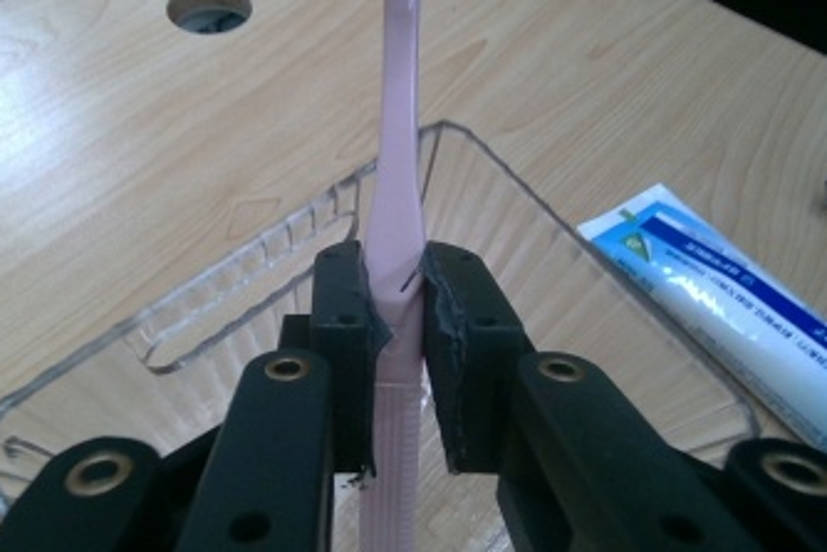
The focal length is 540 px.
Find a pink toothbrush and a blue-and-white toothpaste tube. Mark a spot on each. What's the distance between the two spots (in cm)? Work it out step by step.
Pink toothbrush: pixel (392, 243), depth ~ 10.4 cm
Blue-and-white toothpaste tube: pixel (813, 377), depth ~ 19.7 cm
Gap in the image plane ~ 16.6 cm
Depth gap = 19.7 - 10.4 = 9.3 cm
Total distance = sqrt(gap in the image plane**2 + depth gap**2) = sqrt(16.6**2 + 9.3**2) = 19.0 cm
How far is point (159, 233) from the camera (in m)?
0.24
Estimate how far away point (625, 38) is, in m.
0.33
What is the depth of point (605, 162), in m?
0.28
